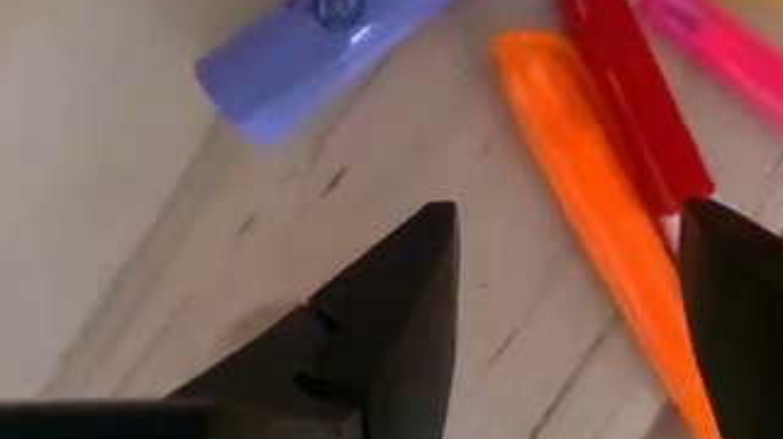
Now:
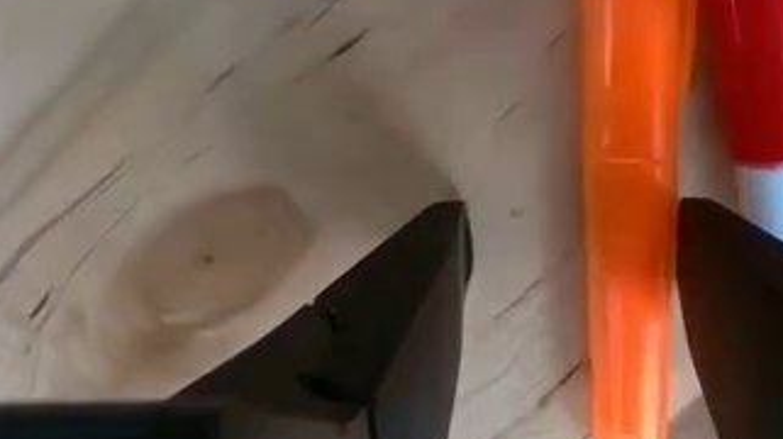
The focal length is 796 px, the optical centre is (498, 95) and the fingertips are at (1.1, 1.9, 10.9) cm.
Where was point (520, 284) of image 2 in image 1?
[503, 329]
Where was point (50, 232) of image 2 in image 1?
[153, 348]
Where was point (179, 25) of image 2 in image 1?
[214, 189]
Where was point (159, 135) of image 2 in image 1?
[215, 268]
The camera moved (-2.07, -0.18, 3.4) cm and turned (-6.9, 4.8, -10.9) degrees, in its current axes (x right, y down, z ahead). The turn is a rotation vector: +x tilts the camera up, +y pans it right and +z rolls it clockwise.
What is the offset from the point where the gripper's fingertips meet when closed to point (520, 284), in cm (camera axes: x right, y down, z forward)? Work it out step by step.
In image 1: (503, 329)
Lens distortion: small
Corrected for the turn = (503, 329) rotated by (6.9, -4.8, 10.9) degrees = (403, 220)
Disparity in x = 403 - 520 = -117 px
Pixels from centre = 403 - 498 = -95 px
Depth = (focal length × move right - pixels from centre × move ahead) / disparity = (796 × (-2.07) - (-95) × 3.4) / (-117) = (-1647.72 - (-323)) / (-117) = -1324.72 / (-117) = 11.3 cm
Right of the camera = (x - centre x) × depth / focal length = (520 - 498) × 11.3 / 796 = 0.3 cm
Down from the camera = (y - centre y) × depth / focal length = (284 - 95) × 11.3 / 796 = 2.7 cm
From the fingertips = (right, down, depth) - fingertips = (0.3, 2.7, 11.3) - (1.1, 1.9, 10.9) = (-0.8, 0.8, 0.4) cm
Would the fingertips close on that exact spot? yes
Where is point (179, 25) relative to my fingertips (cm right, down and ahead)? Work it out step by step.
In image 1: (214, 189)
Lens distortion: small
Corrected for the turn = (214, 189) rotated by (6.9, -4.8, 10.9) degrees = (134, 31)
Disparity in x = 134 - 179 = -45 px
Pixels from centre = 134 - 498 = -364 px
Depth = (focal length × move right - pixels from centre × move ahead) / disparity = (796 × (-2.07) - (-364) × 3.4) / (-45) = (-1647.72 - (-1237.6)) / (-45) = -410.12 / (-45) = 9.1 cm
Right of the camera = (x - centre x) × depth / focal length = (179 - 498) × 9.1 / 796 = -3.6 cm
Down from the camera = (y - centre y) × depth / focal length = (25 - 95) × 9.1 / 796 = -0.8 cm
From the fingertips = (right, down, depth) - fingertips = (-3.6, -0.8, 9.1) - (1.1, 1.9, 10.9) = (-4.7, -2.7, -1.8) cm
Would the fingertips close on that exact spot? no
